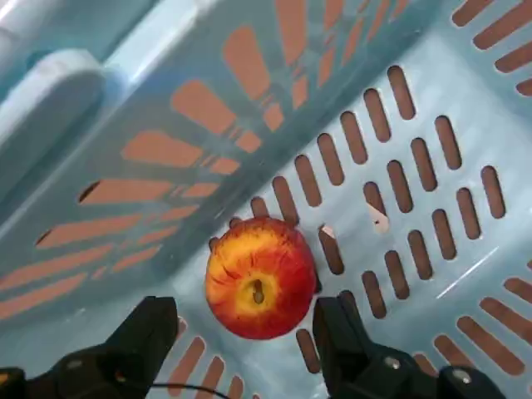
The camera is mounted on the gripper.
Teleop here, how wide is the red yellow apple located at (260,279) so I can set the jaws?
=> 6.3cm.
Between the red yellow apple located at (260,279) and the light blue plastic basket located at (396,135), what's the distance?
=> 13.6cm.
